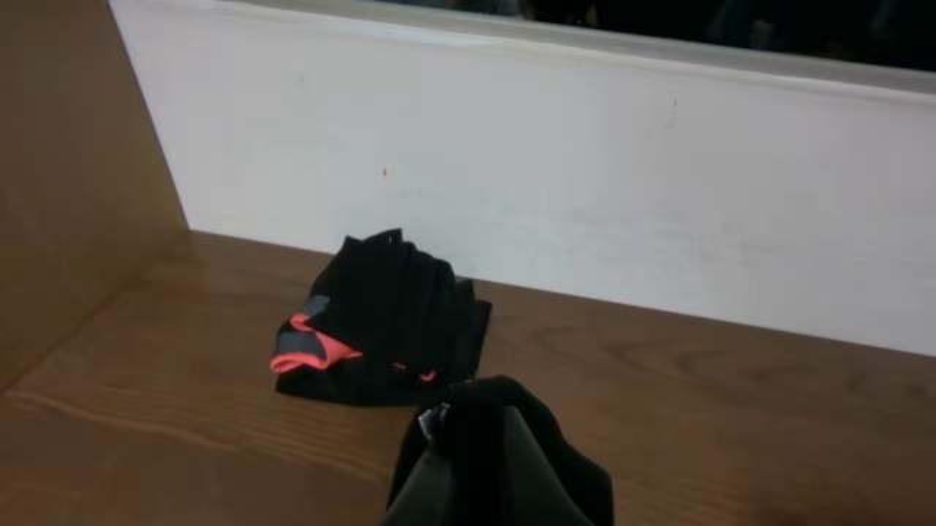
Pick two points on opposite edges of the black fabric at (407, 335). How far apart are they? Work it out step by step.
True span ≈ 20.7 cm
Edge pixels: (323, 305), (477, 360)
Span in the image = √((477 − 323)² + (360 − 305)²) = 164 px
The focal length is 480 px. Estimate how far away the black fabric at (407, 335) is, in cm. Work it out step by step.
Depth = focal length × true span / span in the image = 480 × 20.7 / 164 = 60.6 cm
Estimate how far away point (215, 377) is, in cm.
58.7
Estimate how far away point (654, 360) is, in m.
0.667
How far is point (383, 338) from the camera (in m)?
0.529
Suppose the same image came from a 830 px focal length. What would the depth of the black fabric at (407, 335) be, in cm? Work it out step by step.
Depth = focal length × true span / span in the image = 830 × 20.7 / 164 = 104.8 cm
